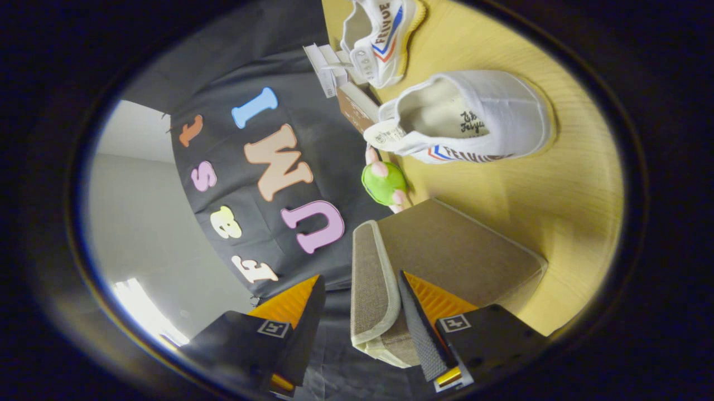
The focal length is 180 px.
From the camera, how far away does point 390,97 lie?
30.9cm

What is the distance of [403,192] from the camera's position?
0.45 meters

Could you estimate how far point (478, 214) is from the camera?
8.02 inches

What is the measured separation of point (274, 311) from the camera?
0.260 feet

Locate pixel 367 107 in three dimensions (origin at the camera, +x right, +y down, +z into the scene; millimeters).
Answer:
(14, -264, 363)

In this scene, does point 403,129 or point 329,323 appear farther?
point 329,323

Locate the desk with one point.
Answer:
[569, 195]

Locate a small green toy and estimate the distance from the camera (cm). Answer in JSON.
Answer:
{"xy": [384, 182], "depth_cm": 46.3}

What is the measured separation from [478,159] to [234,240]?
1.34 m

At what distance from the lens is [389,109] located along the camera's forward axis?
175mm

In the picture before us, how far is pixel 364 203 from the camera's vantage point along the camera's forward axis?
3.164ft

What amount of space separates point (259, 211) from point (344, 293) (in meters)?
0.77

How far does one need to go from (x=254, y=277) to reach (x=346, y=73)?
4.917 ft

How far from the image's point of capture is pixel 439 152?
16.0cm

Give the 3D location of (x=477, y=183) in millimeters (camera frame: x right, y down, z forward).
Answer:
(138, -33, 185)

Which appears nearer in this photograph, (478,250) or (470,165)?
(478,250)

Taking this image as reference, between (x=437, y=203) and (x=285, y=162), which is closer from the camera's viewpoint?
(x=437, y=203)

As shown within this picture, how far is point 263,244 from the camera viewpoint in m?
1.02

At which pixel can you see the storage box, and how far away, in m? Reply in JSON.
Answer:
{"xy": [463, 257], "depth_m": 0.156}

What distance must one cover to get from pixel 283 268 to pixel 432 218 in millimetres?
1129
